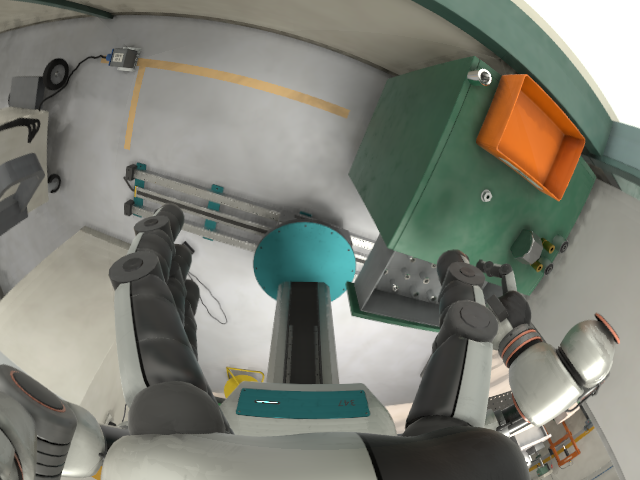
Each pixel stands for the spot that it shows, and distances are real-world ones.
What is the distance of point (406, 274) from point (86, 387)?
3.737ft

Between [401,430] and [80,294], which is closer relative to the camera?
[80,294]

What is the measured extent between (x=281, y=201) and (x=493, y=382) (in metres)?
2.97

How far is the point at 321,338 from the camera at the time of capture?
2.813ft

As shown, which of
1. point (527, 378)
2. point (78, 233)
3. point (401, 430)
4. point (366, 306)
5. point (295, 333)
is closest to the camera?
point (527, 378)

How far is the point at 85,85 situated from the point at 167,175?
2.471 feet

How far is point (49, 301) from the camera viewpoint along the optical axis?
2.389 ft

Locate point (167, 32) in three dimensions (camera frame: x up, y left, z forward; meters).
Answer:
(0.930, 0.684, 0.801)

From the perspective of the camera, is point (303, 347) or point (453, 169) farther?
point (303, 347)

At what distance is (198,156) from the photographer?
3.604ft

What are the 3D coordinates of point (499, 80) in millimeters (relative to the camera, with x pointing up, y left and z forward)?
(303, -341, 363)

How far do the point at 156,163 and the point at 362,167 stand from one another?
973 mm

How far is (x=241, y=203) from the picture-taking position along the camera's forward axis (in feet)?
3.86

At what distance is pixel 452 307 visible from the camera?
0.295ft

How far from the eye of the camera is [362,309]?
25.77 inches

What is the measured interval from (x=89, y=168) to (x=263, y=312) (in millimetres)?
1351

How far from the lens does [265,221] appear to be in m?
1.27

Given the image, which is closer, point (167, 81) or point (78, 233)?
point (167, 81)

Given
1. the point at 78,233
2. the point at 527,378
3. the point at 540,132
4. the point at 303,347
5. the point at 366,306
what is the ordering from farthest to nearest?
the point at 78,233, the point at 303,347, the point at 366,306, the point at 540,132, the point at 527,378

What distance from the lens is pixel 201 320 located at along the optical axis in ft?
5.17

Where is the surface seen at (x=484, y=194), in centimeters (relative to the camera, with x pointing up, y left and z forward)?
(9.2, -33.4, 46.7)

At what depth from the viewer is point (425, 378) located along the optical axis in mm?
71

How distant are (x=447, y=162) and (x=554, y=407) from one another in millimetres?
426
